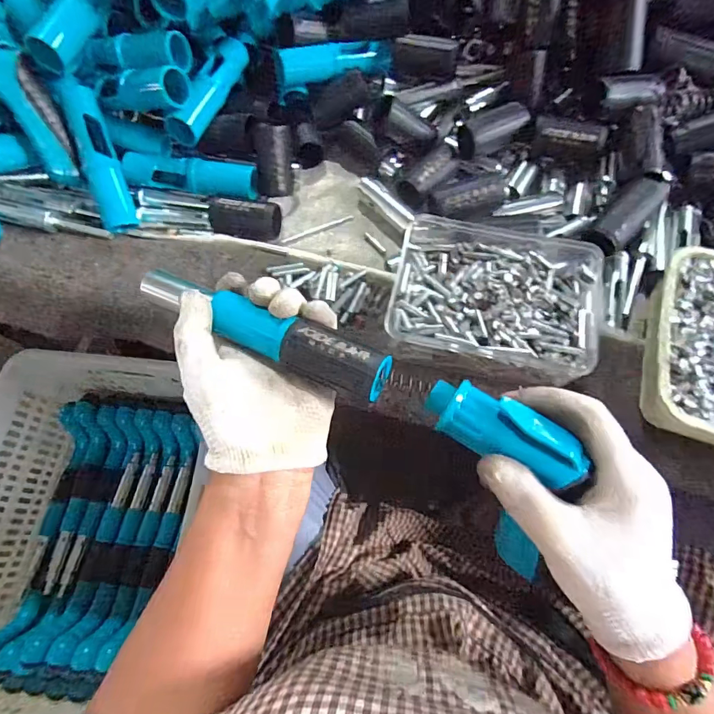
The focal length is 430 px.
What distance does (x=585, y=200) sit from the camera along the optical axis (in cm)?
39.9

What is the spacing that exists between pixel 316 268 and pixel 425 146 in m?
0.16

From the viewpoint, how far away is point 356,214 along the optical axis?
1.360 feet

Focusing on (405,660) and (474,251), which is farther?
(474,251)

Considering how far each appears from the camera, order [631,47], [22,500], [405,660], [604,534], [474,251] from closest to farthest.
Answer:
[604,534] < [405,660] < [474,251] < [631,47] < [22,500]

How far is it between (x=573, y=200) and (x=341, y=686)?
421mm

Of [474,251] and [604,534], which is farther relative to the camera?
[474,251]

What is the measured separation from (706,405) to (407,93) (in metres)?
0.38

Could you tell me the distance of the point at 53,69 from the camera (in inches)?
13.34

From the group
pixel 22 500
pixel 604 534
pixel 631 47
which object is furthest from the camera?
pixel 22 500

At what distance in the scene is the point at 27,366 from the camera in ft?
2.29

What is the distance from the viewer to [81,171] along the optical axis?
0.38 meters

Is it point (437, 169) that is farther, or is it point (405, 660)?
point (437, 169)

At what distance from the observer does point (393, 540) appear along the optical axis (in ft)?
1.73

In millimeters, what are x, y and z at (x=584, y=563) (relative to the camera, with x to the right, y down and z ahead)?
(110, 100, 208)

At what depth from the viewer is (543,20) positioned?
15.23 inches

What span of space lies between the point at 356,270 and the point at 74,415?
26.12 inches

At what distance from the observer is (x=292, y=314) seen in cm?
26.2

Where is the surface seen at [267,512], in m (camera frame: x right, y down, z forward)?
(-0.050, 0.087, 0.241)

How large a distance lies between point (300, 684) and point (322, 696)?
0.059 ft

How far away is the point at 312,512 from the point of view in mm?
465

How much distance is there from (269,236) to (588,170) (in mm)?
306

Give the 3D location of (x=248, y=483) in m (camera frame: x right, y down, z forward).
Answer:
(-0.059, 0.069, 0.235)
